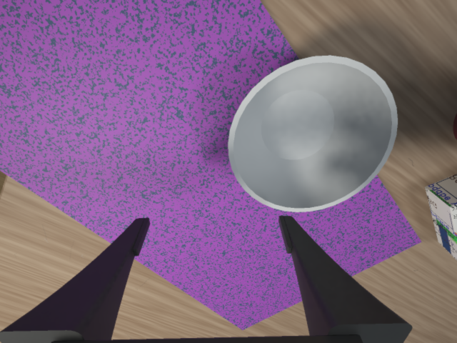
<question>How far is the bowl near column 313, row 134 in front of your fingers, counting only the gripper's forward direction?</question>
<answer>Roughly 47mm ahead of the tips.</answer>
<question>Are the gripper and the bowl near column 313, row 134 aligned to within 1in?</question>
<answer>no</answer>
